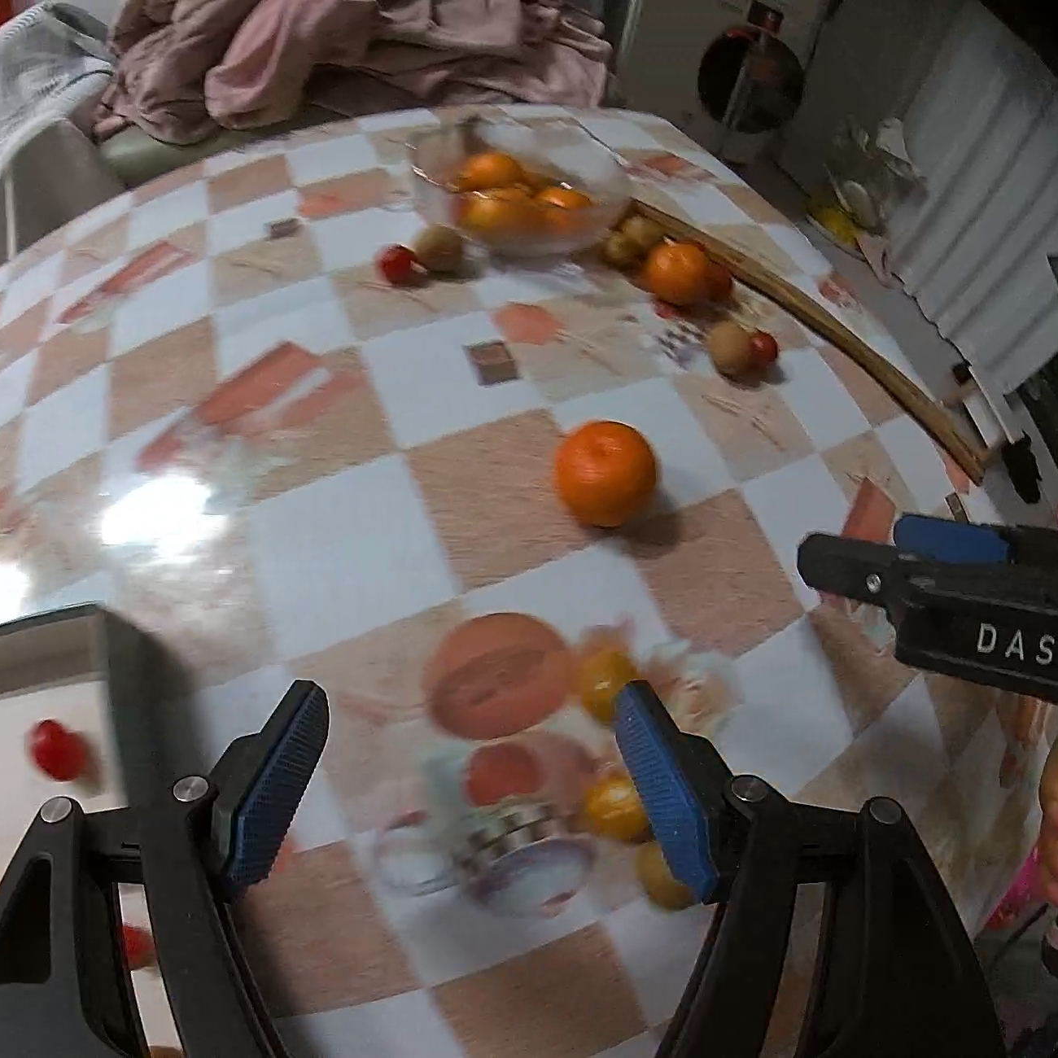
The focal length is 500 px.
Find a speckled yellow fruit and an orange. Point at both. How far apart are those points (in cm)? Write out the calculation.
Speckled yellow fruit: at (604, 674), depth ≈ 15.1 cm
Orange: at (604, 472), depth ≈ 16.1 cm
Difference in the image plane ≈ 6.5 cm
Depth difference = 16.1 - 15.1 = 1.0 cm
Total distance = sqrt(difference in the image plane^2 + depth difference^2) = sqrt(6.5^2 + 1.0^2) = 6.6 cm
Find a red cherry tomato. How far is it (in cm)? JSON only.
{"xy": [395, 262], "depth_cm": 21.7}
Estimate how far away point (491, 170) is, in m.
0.23
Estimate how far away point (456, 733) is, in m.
0.16
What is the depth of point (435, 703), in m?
0.16
